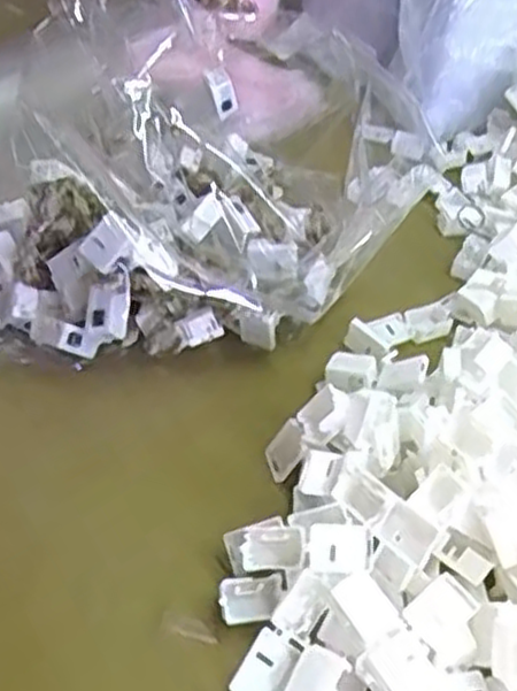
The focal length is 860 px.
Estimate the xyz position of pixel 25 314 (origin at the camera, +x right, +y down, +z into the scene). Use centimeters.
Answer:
(-11.9, -1.6, 45.1)

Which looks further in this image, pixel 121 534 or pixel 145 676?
pixel 121 534

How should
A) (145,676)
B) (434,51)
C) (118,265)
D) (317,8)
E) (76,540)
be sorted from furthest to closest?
(317,8) > (434,51) > (118,265) > (76,540) > (145,676)

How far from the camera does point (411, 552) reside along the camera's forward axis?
0.363 meters

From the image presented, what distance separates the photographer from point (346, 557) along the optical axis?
1.201ft

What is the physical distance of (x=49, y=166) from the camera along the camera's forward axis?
0.483m

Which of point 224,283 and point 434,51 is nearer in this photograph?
point 224,283

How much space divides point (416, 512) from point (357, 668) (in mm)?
67

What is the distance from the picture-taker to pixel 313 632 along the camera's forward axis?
0.350 metres

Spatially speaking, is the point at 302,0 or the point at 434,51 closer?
the point at 434,51

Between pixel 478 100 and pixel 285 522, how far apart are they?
1.342 ft

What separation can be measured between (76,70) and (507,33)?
314 mm

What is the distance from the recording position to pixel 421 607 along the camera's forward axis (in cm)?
35.2

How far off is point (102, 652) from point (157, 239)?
19.7 centimetres

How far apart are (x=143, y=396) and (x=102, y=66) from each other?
18.9 cm

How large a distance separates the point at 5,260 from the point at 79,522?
137mm

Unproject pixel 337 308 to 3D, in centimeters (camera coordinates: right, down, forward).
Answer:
(4.8, -2.2, 51.9)

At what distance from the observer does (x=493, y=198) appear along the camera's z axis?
59.5 centimetres

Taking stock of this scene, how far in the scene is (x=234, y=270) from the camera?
44.2 centimetres

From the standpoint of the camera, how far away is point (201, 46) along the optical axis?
19.97 inches

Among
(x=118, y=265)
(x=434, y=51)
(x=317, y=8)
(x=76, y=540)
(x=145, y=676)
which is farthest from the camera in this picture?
(x=317, y=8)

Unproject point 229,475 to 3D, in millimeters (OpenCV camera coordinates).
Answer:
(-14, 62, 416)

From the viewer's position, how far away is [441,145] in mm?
649
